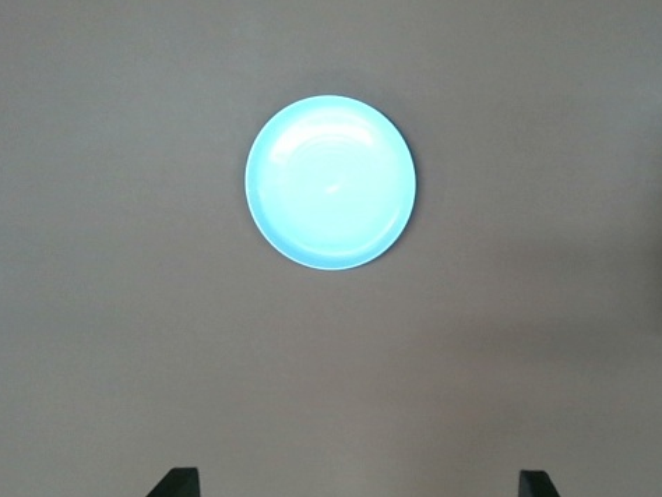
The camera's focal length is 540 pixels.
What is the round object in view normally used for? It is a plate, which is normally used for serving or holding food.
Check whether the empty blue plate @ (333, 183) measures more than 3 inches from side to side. yes
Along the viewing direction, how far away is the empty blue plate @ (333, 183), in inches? 23.4 inches
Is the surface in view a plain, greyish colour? Yes, it is.
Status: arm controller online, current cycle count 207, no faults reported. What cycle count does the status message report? 207 cycles
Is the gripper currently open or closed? It is open.
